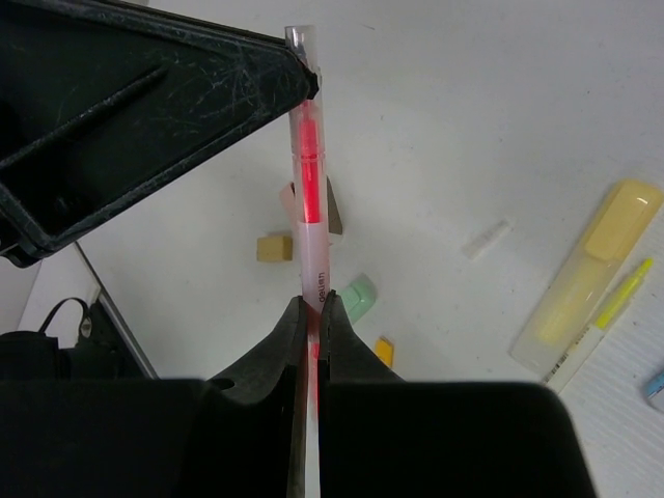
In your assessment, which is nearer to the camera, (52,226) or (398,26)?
(52,226)

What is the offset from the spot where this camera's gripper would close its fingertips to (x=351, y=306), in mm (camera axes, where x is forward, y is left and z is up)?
(156, -18, -21)

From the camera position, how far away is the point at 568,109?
243 millimetres

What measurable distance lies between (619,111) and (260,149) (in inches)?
11.39

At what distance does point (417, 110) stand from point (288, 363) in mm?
262

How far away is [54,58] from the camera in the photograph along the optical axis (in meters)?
0.101

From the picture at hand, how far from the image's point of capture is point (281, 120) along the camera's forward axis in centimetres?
38.7

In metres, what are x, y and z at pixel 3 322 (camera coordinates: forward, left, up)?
(0.715, 0.583, -0.124)

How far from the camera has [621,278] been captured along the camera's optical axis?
218 millimetres

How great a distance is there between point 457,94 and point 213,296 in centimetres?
29.6

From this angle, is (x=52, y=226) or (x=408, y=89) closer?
(x=52, y=226)

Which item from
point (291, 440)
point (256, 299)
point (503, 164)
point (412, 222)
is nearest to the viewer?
point (291, 440)

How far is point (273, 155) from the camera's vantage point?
0.389 meters

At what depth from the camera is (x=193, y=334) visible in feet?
1.434

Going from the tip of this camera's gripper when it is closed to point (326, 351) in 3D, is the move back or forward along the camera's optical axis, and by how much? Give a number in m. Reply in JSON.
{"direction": "back", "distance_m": 0.056}

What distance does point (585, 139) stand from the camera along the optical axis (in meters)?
0.236

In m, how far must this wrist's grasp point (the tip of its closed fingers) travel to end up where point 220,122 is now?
0.072

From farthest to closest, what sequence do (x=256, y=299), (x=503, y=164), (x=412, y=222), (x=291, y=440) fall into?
(x=256, y=299) → (x=412, y=222) → (x=503, y=164) → (x=291, y=440)

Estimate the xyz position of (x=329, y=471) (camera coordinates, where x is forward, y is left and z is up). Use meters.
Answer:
(0.029, 0.000, -0.016)

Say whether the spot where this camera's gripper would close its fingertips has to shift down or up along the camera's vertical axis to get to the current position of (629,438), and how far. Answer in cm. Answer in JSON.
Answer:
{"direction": "down", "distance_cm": 7.9}

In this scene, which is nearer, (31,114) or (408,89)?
(31,114)

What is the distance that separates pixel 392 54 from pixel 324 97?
70 millimetres

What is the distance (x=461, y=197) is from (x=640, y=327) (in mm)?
125

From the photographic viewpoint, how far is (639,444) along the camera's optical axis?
21.0 cm

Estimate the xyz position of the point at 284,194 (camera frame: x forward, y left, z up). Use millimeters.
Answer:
(346, 41, 48)

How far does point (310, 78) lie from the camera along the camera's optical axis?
0.107 meters

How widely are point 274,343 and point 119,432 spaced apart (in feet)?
0.219
